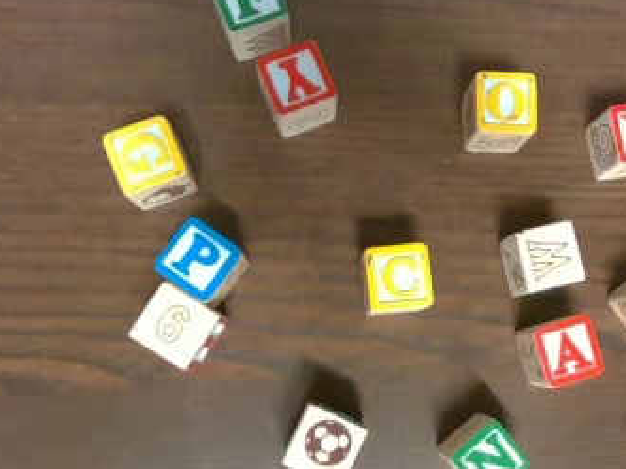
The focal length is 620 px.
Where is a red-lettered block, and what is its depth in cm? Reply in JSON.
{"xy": [293, 72], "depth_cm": 28.6}
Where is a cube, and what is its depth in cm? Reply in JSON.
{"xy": [142, 147], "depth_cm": 27.6}
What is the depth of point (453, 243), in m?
0.321
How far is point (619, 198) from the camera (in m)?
0.332
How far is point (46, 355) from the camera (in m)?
0.297
